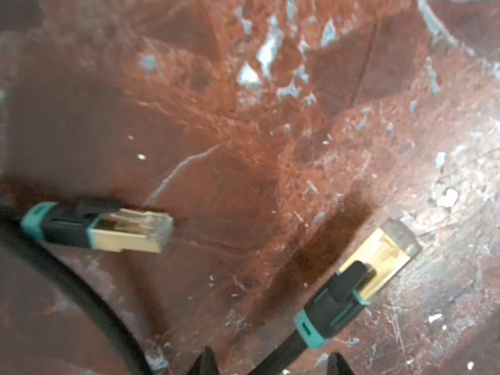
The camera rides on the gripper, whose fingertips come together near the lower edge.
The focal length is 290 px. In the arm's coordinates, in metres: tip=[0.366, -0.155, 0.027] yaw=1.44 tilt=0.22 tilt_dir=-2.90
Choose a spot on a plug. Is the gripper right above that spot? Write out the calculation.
Plug: pixel (380, 255)
Where the gripper would land: (268, 366)
Offset right in the picture ≈ 0.031 m
Offset up in the picture ≈ 0.039 m
Picture right, in the arm's axes = (cos(yaw), sin(yaw)) = (cos(1.44), sin(1.44)) = (0.130, 0.991)
Picture up, in the arm's axes = (-sin(yaw), cos(yaw)) = (-0.991, 0.130)
Move = offset right × picture right + offset up × picture up = 0.031 × (0.130, 0.991) + 0.039 × (-0.991, 0.130) = (-0.035, 0.036) m
Goal = tip + move = (0.366, -0.155) + (-0.035, 0.036) = (0.331, -0.119) m
Length of the move = √((-0.035)² + 0.036²) = 0.050 m
Lined up (within 0.02 m)? 0.050 ≥ 0.02, so no
